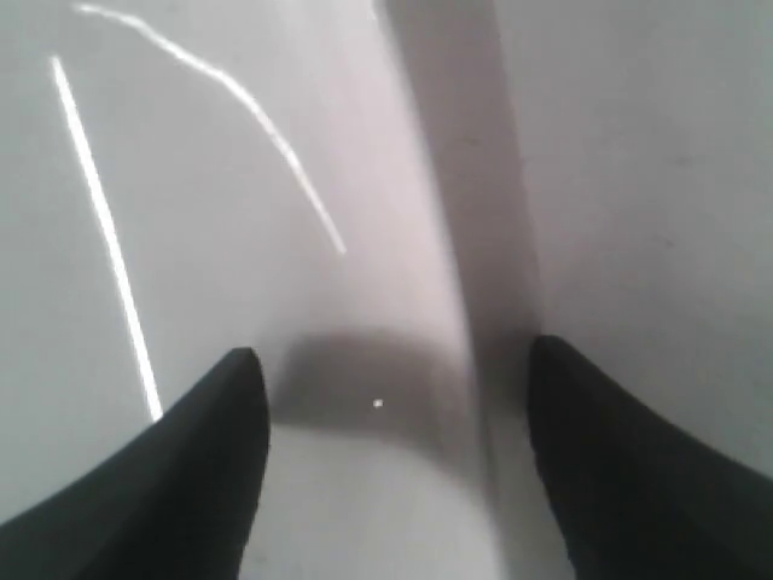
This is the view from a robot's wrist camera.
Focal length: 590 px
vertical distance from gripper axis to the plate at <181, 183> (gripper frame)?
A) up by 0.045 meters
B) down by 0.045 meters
A
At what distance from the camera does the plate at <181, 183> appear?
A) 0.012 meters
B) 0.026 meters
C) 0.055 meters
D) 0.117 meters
D
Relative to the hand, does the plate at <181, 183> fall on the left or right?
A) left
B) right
A
